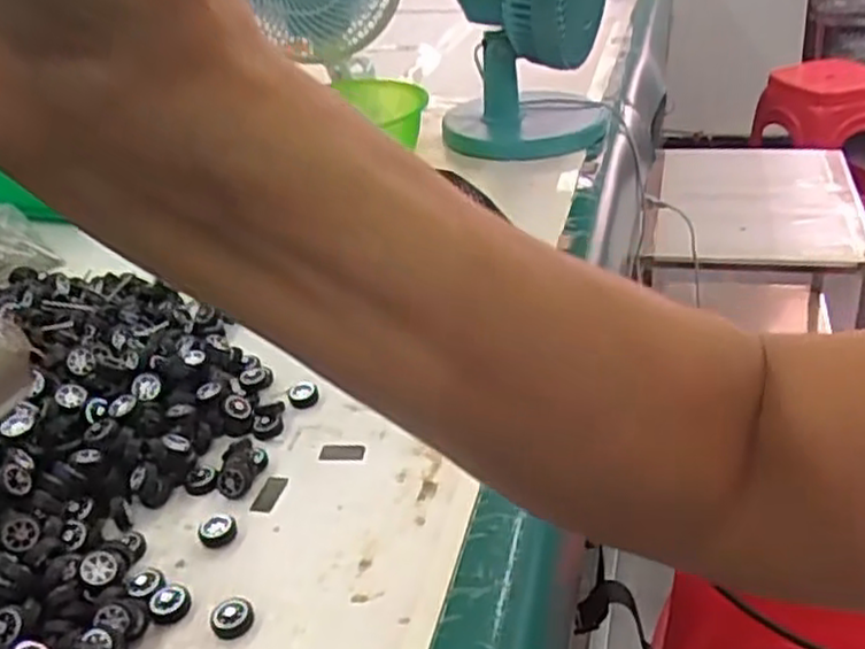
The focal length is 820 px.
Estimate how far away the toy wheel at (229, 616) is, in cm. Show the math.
Edge pixels: (209, 619), (254, 619)
True size ≈ 2.3 cm
Apparent size = 254 - 209 = 45 px
Depth = focal length × true size / apparent size = 820 × 2.3 / 45 = 41.9 cm
